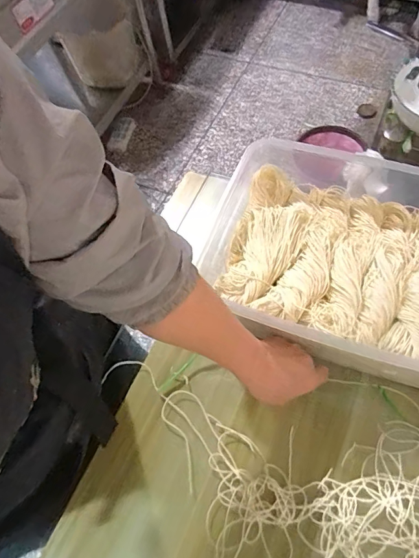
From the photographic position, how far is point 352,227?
1.819 feet

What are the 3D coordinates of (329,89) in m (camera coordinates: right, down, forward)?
(0.534, -0.834, 1.744)

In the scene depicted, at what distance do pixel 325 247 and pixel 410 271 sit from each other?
111mm

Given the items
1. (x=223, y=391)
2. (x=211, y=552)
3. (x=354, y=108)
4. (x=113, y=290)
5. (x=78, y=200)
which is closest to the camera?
(x=78, y=200)

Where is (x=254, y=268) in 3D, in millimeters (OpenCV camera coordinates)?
(57, -12, 494)

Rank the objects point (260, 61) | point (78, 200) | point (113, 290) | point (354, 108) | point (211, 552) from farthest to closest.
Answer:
point (260, 61) > point (354, 108) > point (211, 552) > point (113, 290) > point (78, 200)

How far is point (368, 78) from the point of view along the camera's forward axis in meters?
1.759

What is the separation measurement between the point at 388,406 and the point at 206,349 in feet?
0.894

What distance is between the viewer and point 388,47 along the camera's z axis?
1.756 m

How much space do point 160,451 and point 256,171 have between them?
0.408 meters

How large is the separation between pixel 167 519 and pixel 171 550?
3.2cm

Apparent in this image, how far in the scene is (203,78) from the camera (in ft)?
6.319

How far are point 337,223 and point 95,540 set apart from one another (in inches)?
19.67

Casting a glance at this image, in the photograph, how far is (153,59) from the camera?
1812 millimetres

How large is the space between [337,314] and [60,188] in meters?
0.333

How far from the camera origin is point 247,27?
206.5 cm

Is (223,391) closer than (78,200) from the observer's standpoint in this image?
No

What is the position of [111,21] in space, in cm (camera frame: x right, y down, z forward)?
(-34.5, -92.5, 150.0)

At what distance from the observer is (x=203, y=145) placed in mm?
1740

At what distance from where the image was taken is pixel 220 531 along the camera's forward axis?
0.464 m

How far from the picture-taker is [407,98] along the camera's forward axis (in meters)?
0.658

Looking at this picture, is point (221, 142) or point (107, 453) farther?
point (221, 142)

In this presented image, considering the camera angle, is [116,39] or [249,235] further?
[116,39]
